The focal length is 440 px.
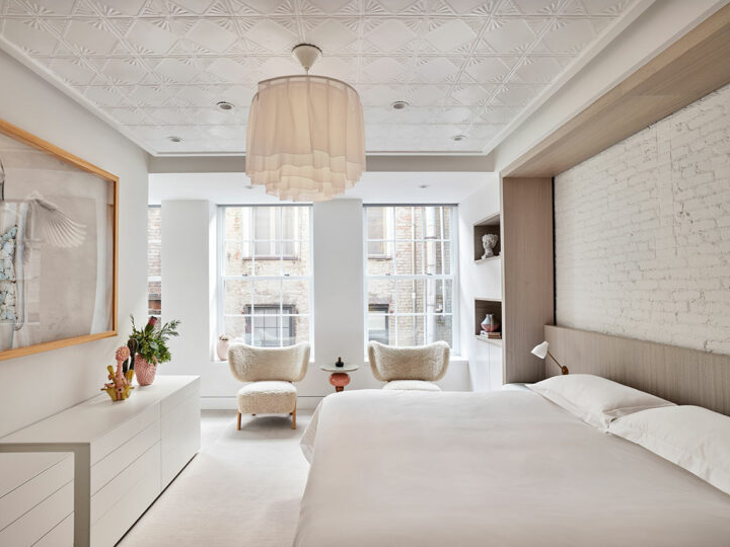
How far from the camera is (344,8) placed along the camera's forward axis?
1930 millimetres

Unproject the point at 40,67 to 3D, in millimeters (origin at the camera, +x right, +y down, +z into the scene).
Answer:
(-1785, -1133, 2348)

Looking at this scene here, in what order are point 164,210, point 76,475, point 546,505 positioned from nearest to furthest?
point 546,505 → point 76,475 → point 164,210

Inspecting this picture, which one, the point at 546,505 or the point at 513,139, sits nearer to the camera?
the point at 546,505

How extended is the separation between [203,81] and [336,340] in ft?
11.1

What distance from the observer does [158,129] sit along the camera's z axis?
11.0 feet

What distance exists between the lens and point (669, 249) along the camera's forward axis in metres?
2.49

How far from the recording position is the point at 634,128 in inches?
106

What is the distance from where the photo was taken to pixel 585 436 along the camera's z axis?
87.2 inches

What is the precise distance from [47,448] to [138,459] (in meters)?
0.65

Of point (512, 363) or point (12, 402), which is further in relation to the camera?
point (512, 363)

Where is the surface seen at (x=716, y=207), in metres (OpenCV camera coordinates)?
(1.70, -0.32, 2.17)

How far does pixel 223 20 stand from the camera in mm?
2001

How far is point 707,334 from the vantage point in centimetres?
224

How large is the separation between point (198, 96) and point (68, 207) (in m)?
1.07

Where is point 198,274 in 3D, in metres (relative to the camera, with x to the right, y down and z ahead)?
(-2.00, 0.01, 5.17)

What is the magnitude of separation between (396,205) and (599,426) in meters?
3.90

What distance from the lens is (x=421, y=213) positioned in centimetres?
580

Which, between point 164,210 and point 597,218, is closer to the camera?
point 597,218

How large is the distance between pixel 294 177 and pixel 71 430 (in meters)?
1.79

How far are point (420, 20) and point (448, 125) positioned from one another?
144 cm

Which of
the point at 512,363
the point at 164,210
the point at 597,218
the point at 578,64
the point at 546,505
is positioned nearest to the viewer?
the point at 546,505

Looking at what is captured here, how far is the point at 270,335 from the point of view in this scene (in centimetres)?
553
